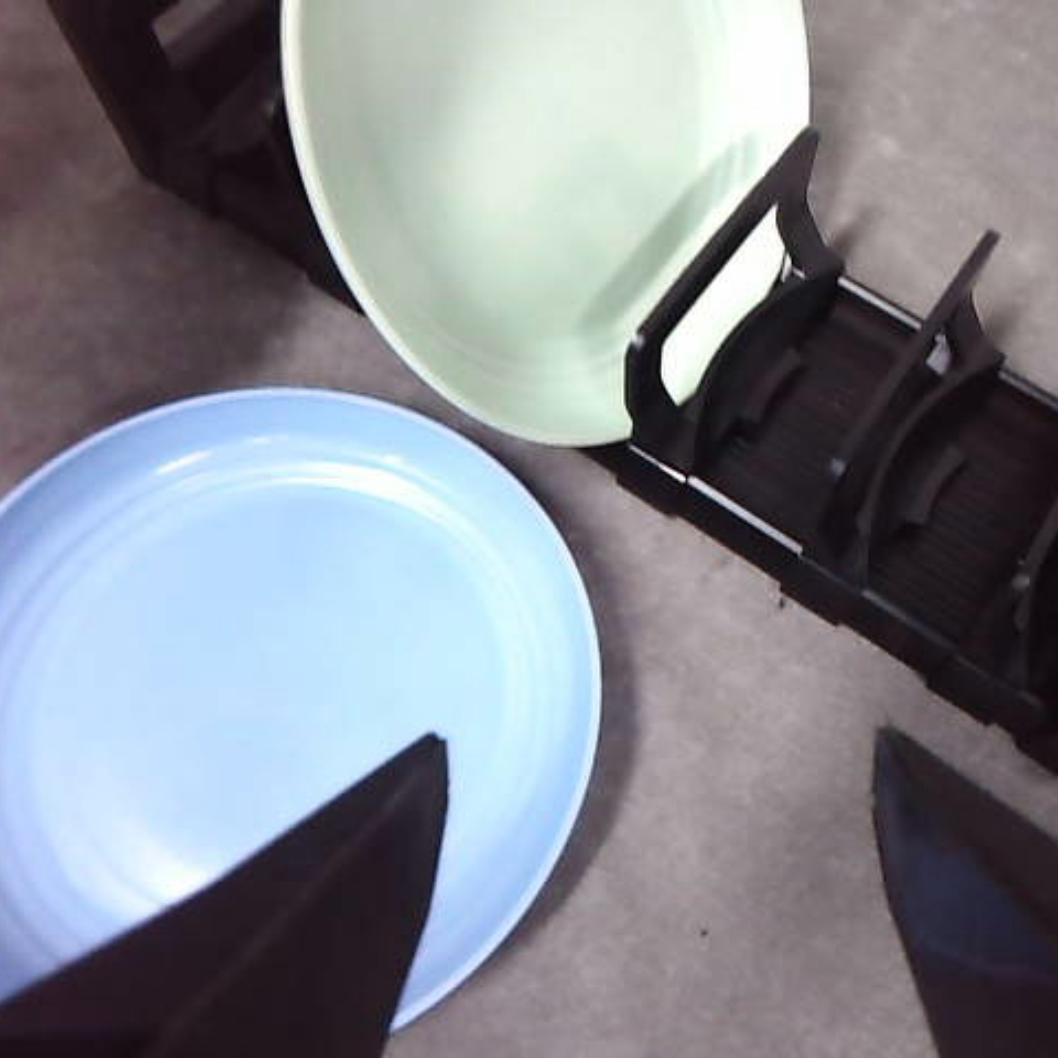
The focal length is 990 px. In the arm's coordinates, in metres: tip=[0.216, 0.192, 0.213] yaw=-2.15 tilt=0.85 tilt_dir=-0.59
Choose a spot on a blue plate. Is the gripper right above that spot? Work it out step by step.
Blue plate: pixel (256, 589)
Going straight down, the gripper lands at: (649, 928)
Gap right in the picture ≈ -0.128 m
Gap up in the picture ≈ 0.098 m
Picture right, in the arm's axes = (cos(yaw), sin(yaw)) = (cos(-2.15), sin(-2.15)) = (-0.547, -0.837)
Picture up, in the arm's axes = (-sin(yaw), cos(yaw)) = (0.837, -0.547)
Move = gap right × picture right + gap up × picture up = -0.128 × (-0.547, -0.837) + 0.098 × (0.837, -0.547) = (0.152, 0.054) m
Target = tip + move = (0.216, 0.192) + (0.152, 0.054) = (0.368, 0.246) m
Distance to move = √(0.152² + 0.054²) = 0.161 m
Lined up (within 0.02 m)? 0.161 ≥ 0.02, so no
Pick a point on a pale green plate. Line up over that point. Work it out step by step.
Pale green plate: pixel (521, 164)
Going straight down, the gripper lands at: (649, 928)
Gap right in the picture ≈ -0.043 m
Gap up in the picture ≈ 0.212 m
Picture right, in the arm's axes = (cos(yaw), sin(yaw)) = (cos(-2.15), sin(-2.15)) = (-0.547, -0.837)
Picture up, in the arm's axes = (-sin(yaw), cos(yaw)) = (0.837, -0.547)
Move = gap right × picture right + gap up × picture up = -0.043 × (-0.547, -0.837) + 0.212 × (0.837, -0.547) = (0.201, -0.080) m
Target = tip + move = (0.216, 0.192) + (0.201, -0.080) = (0.417, 0.112) m
Distance to move = √(0.201² + (-0.080)²) = 0.216 m
Lined up to begin with (within 0.02 m)? 0.216 ≥ 0.02, so no
